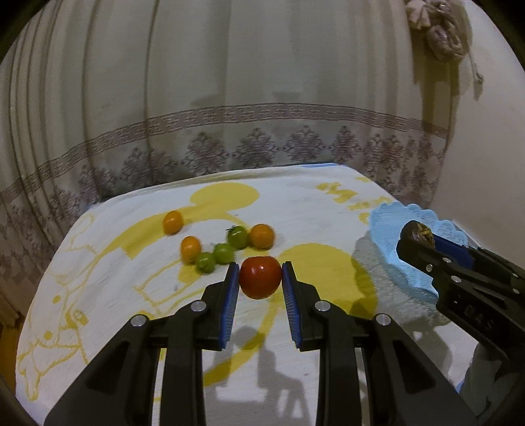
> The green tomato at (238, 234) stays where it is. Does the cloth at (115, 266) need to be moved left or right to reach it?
right
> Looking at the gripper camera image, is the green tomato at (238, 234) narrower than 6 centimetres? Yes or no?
yes
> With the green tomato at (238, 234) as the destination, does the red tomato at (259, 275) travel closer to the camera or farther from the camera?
farther
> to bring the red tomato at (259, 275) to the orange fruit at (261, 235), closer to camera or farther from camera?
farther
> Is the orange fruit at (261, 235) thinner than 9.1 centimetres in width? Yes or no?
yes
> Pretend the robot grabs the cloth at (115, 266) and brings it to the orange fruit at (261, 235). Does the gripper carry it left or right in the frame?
right
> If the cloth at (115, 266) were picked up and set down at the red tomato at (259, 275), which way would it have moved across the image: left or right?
right
